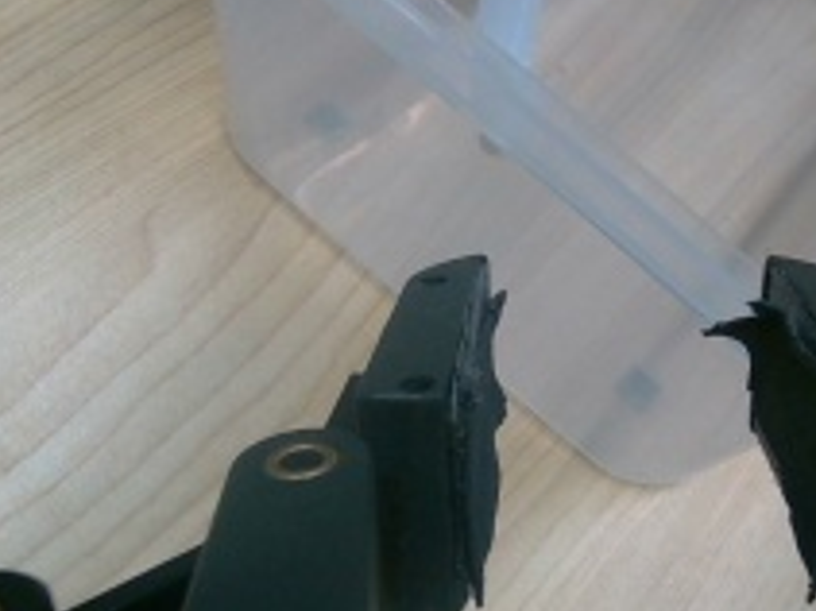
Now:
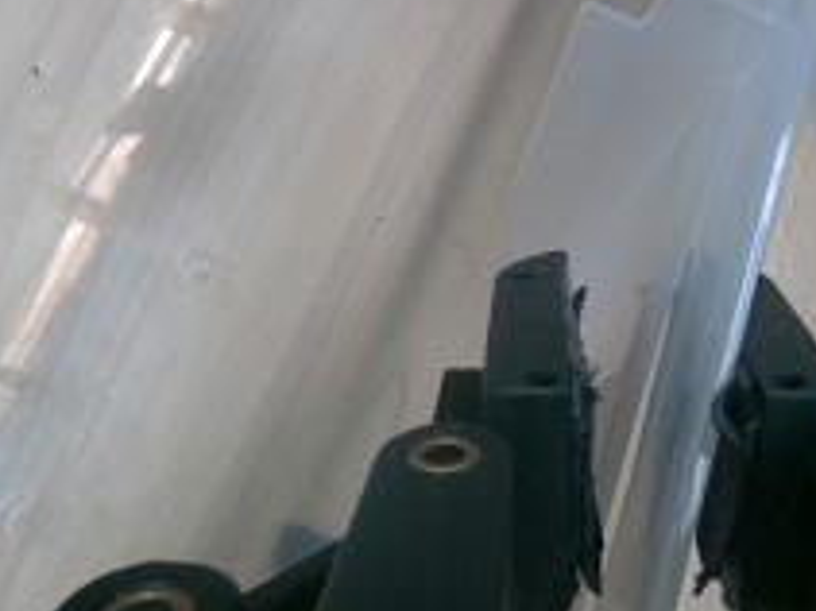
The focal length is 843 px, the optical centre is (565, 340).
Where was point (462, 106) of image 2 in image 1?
[782, 178]
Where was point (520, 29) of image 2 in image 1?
out of view
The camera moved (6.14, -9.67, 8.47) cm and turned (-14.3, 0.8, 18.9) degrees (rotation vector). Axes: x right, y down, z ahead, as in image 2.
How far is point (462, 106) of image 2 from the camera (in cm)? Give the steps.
Same point in image 1: (782, 178)
Lens distortion: small
With the camera's turn undone = (782, 178) rotated by (14.3, -0.8, -18.9) degrees = (683, -120)
Shift in y = -120 - 106 = -226 px
Pixels from centre = -120 - 340 = -460 px
Depth = (focal length × move down - pixels from centre × move ahead) / shift = (843 × (-9.67) - (-460) × 8.47) / (-226) = (-8151.81 - (-3896.2)) / (-226) = -4255.61 / (-226) = 18.8 cm
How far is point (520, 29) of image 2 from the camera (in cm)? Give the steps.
Same point in image 1: out of view, so can't triangulate
Estimated depth ≈ 19.6 cm
